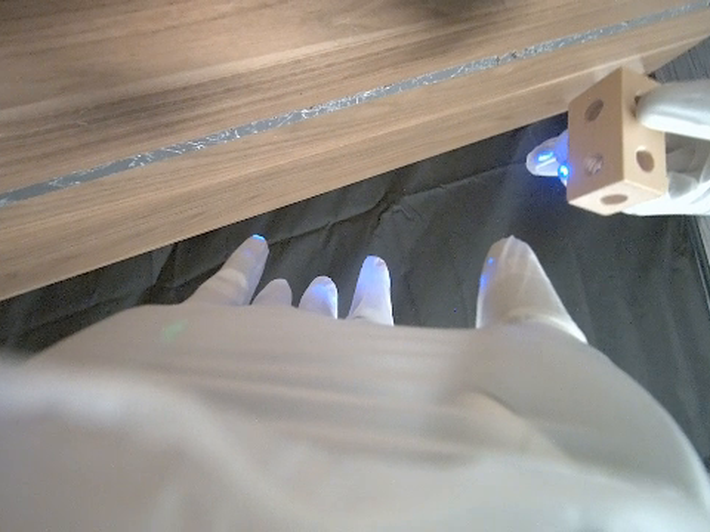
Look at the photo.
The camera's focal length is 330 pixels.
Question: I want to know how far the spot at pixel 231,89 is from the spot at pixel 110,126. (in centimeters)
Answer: 8.7

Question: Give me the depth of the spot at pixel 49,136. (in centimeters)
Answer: 20.8

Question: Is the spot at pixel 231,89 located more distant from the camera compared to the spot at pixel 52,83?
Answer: yes

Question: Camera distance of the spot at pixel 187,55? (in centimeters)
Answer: 19.8

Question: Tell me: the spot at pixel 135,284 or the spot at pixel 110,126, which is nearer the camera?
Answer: spot at pixel 110,126

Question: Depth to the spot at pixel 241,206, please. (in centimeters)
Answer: 47.3

